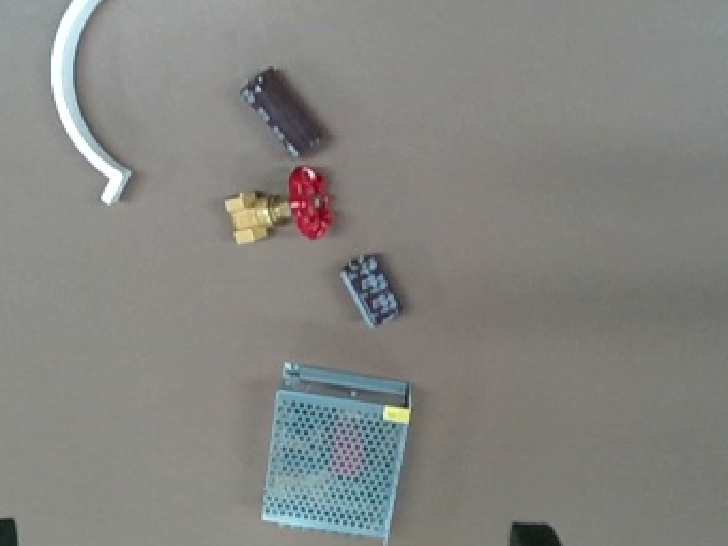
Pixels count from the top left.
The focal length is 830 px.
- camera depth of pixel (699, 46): 58.0 cm
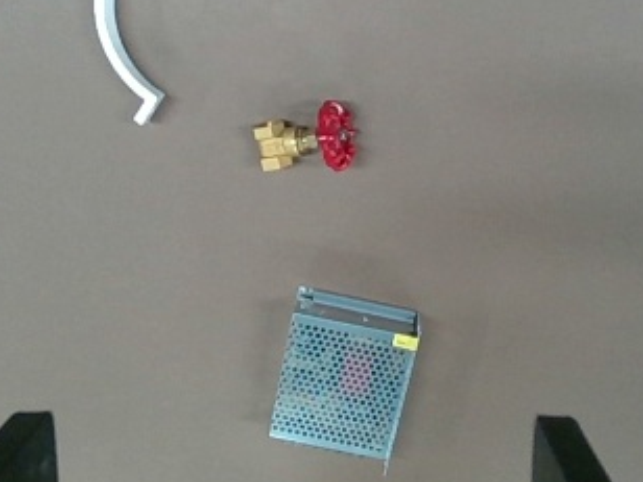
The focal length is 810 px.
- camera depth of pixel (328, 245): 65.0 cm
